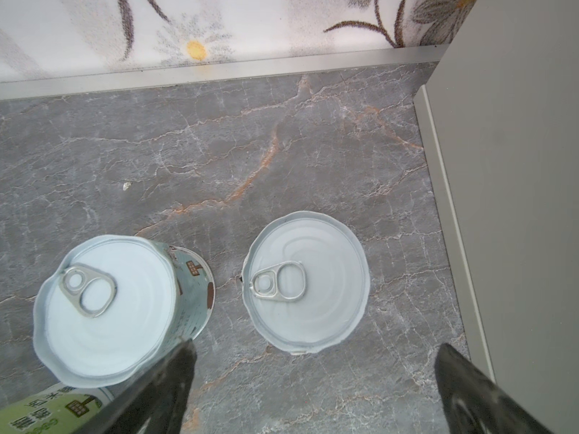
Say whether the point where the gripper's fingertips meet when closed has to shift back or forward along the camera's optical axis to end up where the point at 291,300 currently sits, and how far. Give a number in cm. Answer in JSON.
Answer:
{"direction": "forward", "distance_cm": 4.6}

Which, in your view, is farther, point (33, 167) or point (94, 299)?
point (33, 167)

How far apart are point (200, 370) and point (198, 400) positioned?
19 millimetres

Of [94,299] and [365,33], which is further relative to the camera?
[365,33]

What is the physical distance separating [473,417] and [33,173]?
33.7 centimetres

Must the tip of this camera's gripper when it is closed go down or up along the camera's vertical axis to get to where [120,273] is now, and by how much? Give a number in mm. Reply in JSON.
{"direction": "up", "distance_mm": 20}

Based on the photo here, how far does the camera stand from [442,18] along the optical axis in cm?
24.9

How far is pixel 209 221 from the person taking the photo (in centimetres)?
21.6

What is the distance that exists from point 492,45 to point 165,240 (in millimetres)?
267

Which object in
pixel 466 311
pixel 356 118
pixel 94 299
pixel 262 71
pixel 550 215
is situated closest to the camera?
pixel 550 215

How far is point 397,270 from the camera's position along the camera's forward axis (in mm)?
196

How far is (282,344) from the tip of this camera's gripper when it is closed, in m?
0.046

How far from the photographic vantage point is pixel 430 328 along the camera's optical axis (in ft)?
0.605

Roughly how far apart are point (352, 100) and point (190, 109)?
15.9 centimetres

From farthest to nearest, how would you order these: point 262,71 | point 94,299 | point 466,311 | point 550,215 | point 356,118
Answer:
point 262,71 > point 356,118 > point 466,311 > point 94,299 > point 550,215

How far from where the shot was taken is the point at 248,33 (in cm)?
25.6

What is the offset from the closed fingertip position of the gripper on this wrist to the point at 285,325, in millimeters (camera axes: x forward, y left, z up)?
(44, 11, -7)

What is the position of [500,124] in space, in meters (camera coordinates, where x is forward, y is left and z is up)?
(0.135, -0.130, 0.053)

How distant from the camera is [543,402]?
4.80 inches

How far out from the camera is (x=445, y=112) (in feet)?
0.613

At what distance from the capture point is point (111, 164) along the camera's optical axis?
0.234 metres

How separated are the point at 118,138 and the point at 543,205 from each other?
12.64 inches

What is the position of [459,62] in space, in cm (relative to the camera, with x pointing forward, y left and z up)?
(16.6, -12.6, 10.7)

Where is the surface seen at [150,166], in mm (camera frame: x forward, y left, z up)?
(232, 123, 43)

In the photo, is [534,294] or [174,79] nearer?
[534,294]

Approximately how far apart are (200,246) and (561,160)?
0.772ft

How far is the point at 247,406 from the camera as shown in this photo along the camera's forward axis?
18.3 centimetres
